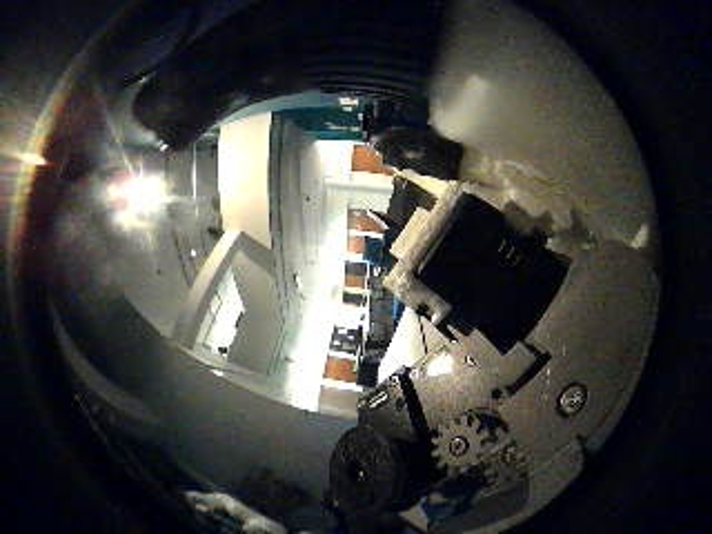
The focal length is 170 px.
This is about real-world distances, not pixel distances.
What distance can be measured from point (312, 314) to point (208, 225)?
14.148ft

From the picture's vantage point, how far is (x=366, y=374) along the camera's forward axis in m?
2.11

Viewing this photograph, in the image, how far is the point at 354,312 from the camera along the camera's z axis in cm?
596.0

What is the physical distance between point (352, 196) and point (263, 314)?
14.812ft

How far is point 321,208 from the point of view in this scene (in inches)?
211.53

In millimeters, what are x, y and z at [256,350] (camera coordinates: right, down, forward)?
(-2470, 2240, 3575)

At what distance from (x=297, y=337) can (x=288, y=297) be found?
165.6 cm

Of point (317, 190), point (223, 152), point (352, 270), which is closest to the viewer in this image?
point (223, 152)

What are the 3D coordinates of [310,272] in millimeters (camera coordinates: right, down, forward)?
(-1437, 332, 5393)

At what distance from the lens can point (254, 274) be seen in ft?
11.98

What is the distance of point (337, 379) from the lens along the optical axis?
465.1cm

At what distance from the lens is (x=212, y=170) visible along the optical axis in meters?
2.98

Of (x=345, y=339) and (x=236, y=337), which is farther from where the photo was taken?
(x=345, y=339)

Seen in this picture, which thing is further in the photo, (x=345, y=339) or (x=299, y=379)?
(x=345, y=339)

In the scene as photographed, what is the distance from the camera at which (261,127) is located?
2259 mm

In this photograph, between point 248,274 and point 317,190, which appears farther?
point 317,190

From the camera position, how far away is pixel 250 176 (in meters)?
2.80

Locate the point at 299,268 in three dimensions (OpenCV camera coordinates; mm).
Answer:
(-1579, 163, 4683)

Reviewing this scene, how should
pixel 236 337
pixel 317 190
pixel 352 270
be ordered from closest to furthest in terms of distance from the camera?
1. pixel 236 337
2. pixel 317 190
3. pixel 352 270

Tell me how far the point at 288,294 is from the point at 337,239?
271.5 centimetres

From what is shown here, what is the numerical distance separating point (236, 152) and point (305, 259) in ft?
11.05

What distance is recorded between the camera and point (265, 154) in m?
2.54

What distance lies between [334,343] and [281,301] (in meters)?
2.58
